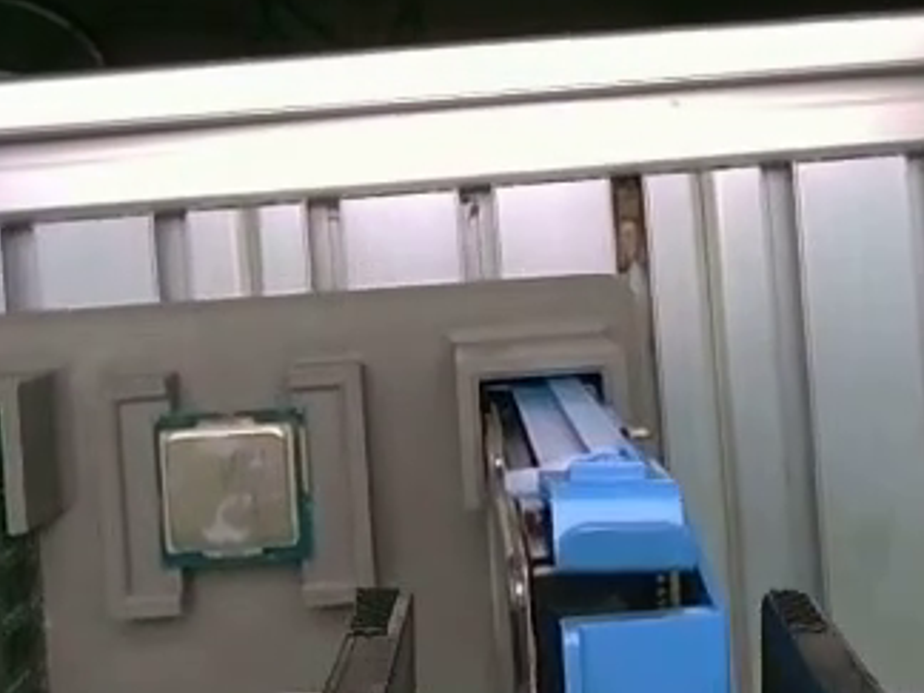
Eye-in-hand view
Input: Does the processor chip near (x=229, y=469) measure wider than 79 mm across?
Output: nope
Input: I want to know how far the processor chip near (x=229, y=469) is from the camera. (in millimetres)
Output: 271 mm
